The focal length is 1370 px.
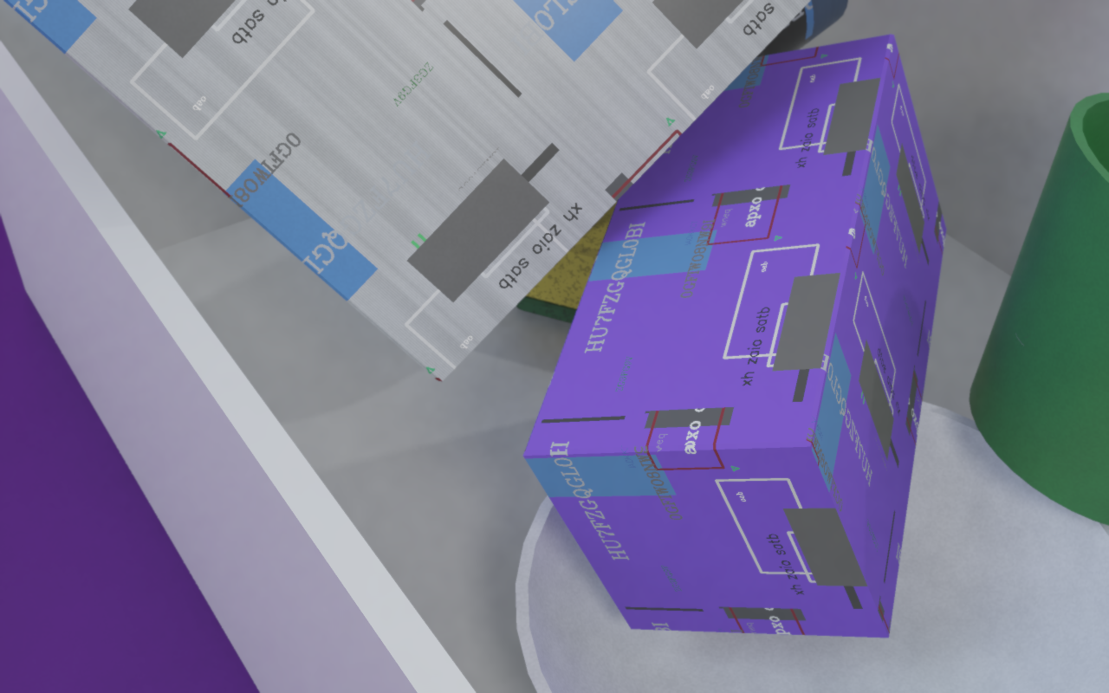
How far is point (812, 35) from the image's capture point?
44.4cm

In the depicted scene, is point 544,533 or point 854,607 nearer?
point 854,607

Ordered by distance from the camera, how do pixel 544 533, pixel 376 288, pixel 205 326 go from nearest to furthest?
1. pixel 205 326
2. pixel 376 288
3. pixel 544 533

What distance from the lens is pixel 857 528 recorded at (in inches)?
11.31

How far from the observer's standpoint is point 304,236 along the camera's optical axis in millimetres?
313

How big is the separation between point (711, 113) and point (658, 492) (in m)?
0.113

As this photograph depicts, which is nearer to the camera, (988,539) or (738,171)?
(738,171)

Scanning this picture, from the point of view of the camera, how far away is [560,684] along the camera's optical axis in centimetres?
31.8

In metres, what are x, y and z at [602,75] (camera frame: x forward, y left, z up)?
(0.313, -0.011, 0.062)

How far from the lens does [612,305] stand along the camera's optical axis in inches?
12.34

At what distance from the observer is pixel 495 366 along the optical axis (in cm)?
44.8

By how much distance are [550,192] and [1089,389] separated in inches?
5.17

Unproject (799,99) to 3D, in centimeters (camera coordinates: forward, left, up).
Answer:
(34.2, -6.1, 6.2)

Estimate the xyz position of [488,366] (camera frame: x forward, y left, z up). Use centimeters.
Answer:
(44.8, 2.2, -0.7)

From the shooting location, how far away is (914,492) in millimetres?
377

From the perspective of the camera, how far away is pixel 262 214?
31.1 centimetres

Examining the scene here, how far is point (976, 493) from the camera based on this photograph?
1.210ft

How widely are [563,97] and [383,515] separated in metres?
0.145

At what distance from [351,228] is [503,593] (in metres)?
0.117

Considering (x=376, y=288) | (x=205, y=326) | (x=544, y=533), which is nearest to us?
(x=205, y=326)

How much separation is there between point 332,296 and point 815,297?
0.231 m

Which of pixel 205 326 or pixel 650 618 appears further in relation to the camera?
pixel 650 618

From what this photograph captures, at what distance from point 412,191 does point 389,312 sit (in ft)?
0.096
